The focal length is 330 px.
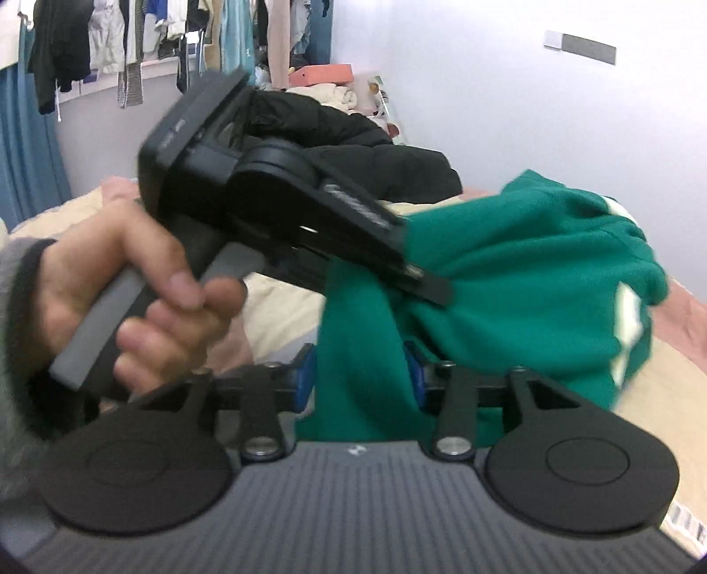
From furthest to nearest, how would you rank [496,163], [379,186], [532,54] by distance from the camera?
[496,163], [532,54], [379,186]

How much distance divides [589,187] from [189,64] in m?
1.95

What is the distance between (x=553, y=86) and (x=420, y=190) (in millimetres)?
1083

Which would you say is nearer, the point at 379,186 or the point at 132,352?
the point at 132,352

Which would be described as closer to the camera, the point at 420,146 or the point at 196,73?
the point at 196,73

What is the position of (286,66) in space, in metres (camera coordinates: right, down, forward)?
(-0.326, -0.972, 1.291)

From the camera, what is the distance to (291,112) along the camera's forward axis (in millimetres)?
735

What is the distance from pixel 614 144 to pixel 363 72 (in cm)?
149.5

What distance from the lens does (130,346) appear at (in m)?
0.12

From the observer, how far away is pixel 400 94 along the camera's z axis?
1.68 metres

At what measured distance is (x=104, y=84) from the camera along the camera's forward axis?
3.504 feet

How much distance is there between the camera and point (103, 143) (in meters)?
1.34

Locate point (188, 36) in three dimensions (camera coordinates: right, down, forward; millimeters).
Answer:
(-733, -1040, 1015)

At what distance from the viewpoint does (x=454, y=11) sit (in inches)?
48.06

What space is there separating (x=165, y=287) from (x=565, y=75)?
160.9cm

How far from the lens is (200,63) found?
45.90 inches

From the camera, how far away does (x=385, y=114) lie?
173.3 centimetres

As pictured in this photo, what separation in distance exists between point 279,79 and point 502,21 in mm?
1112

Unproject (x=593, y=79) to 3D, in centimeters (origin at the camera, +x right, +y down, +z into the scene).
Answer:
(101.7, -83.2, 93.7)

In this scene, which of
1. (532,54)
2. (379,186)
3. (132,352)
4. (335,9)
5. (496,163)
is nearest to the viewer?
(132,352)

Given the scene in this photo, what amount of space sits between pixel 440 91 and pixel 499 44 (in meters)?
0.43

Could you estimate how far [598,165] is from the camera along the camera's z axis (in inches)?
43.10
